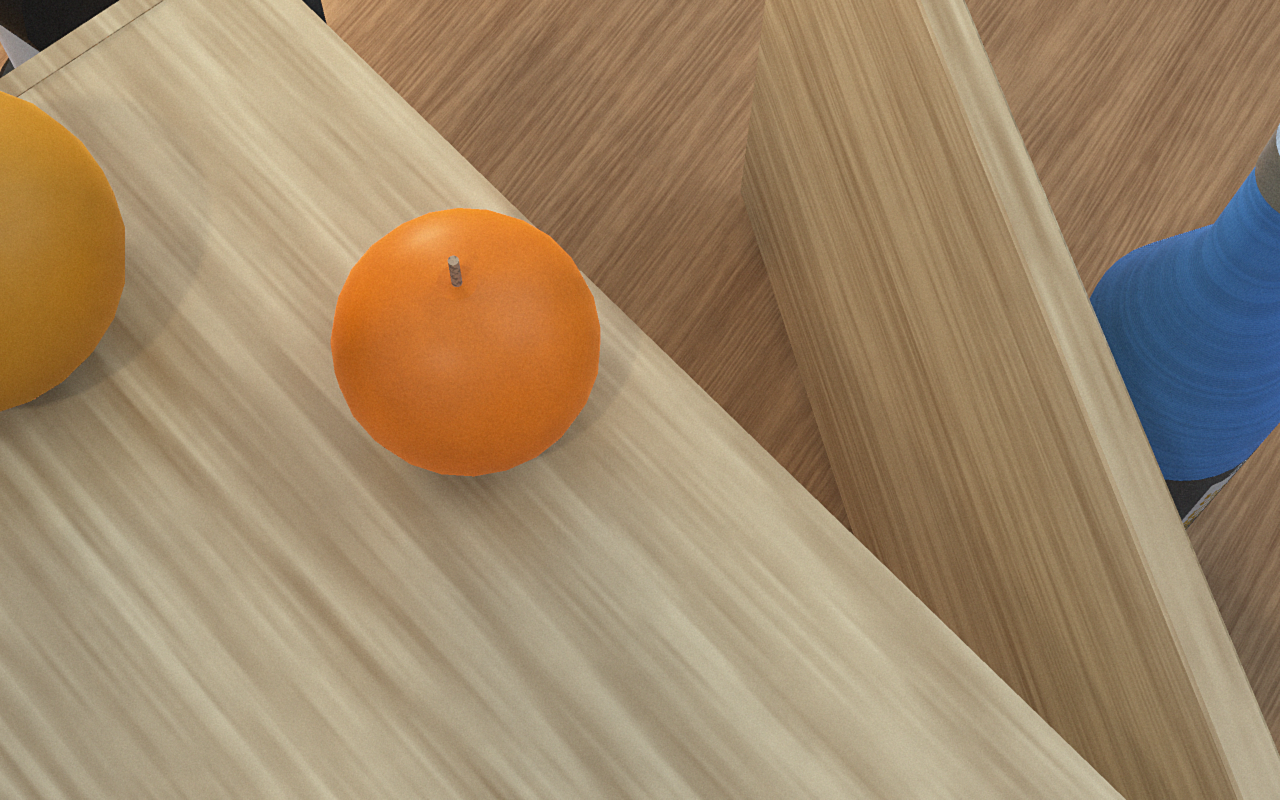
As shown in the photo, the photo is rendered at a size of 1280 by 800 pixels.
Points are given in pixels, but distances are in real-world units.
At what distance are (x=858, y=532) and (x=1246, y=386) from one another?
0.716 feet

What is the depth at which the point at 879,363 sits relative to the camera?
0.631m

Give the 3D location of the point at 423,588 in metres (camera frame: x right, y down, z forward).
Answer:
(-0.054, 0.047, 0.421)

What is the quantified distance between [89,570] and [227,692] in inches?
1.90

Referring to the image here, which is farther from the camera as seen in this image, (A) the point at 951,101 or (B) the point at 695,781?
(A) the point at 951,101

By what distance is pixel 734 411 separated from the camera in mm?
763

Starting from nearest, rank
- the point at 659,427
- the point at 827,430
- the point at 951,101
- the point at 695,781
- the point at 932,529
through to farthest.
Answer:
1. the point at 695,781
2. the point at 659,427
3. the point at 951,101
4. the point at 932,529
5. the point at 827,430

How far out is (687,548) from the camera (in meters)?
0.426

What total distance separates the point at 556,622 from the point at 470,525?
34 millimetres

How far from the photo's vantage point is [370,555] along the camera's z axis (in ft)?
1.392

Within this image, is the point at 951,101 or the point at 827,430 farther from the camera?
the point at 827,430

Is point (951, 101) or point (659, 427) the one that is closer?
point (659, 427)

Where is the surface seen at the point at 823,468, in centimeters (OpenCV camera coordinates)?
(8.1, 3.0, 75.2)

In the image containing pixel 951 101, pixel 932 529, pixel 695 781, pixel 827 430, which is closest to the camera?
pixel 695 781

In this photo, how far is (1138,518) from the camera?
0.432m

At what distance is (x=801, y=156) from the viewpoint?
677 millimetres

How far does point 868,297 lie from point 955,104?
0.146m

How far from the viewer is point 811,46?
62.6 centimetres

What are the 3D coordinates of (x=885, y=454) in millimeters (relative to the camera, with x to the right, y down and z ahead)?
(94, 21, 652)

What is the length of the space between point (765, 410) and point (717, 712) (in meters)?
0.363

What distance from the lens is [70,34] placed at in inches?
19.25

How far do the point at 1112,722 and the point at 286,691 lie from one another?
0.747 ft

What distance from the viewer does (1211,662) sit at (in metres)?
0.416
